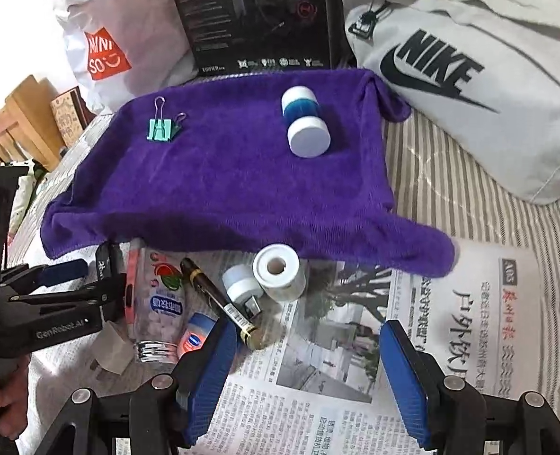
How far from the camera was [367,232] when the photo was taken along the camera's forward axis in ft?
0.561

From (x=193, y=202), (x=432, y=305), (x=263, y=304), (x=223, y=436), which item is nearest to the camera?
(x=223, y=436)

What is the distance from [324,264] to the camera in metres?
0.200

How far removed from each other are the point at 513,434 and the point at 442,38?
11.05 inches

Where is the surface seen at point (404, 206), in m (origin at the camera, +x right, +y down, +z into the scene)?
(0.098, -0.018, 0.216)

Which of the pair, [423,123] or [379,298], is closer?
[379,298]

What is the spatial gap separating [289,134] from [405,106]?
14.2cm

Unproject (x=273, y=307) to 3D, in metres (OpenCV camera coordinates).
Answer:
(-0.005, 0.053, 0.191)

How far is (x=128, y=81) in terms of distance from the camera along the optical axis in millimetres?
358

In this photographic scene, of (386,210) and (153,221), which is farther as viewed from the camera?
(153,221)

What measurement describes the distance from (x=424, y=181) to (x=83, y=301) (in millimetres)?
283

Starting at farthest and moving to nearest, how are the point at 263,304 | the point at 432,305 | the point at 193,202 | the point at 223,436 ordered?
1. the point at 193,202
2. the point at 263,304
3. the point at 432,305
4. the point at 223,436

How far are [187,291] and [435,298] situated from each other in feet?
0.585

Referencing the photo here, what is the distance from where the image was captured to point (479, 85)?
174 millimetres

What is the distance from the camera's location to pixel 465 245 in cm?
17.9

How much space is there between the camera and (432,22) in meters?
0.196

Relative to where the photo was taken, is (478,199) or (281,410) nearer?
(281,410)

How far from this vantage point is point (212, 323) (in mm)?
170

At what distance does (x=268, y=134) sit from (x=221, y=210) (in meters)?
0.098

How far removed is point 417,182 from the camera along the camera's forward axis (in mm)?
229

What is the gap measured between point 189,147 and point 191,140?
11 millimetres

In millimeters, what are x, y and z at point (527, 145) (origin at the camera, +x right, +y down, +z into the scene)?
(187, -69, 159)

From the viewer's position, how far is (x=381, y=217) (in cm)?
16.5
